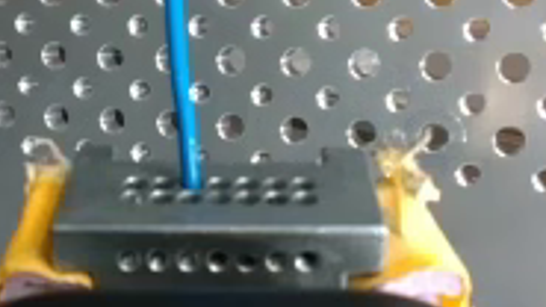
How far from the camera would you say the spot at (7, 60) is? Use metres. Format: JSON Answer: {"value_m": 0.293}
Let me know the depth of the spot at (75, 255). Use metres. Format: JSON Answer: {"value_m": 0.112}
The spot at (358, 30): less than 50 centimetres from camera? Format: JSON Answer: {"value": true}
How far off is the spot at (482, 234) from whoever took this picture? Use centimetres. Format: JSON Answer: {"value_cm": 25.5}
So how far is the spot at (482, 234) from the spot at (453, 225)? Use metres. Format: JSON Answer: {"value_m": 0.008}
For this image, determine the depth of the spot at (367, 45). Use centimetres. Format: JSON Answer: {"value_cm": 25.5}
